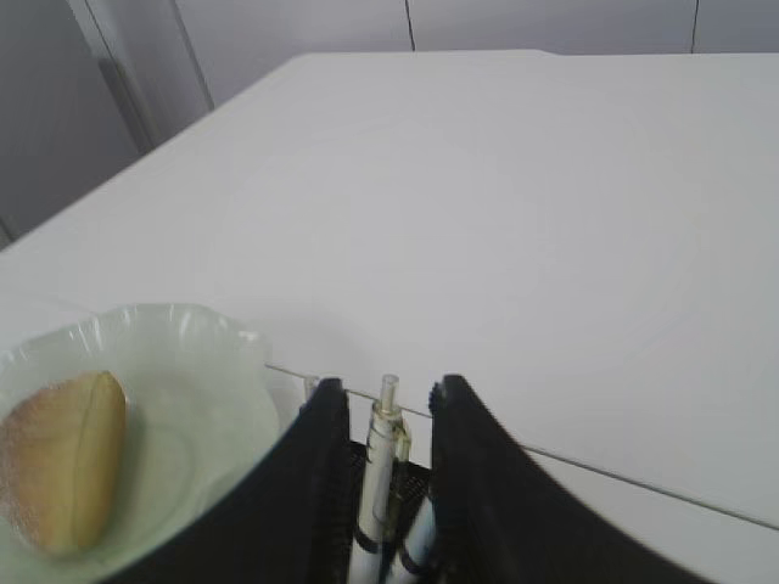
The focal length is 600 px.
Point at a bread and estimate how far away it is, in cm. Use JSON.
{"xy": [63, 437], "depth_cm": 33.1}
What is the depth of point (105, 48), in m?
1.33
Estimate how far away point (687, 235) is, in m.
0.46
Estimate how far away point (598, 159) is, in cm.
57.5
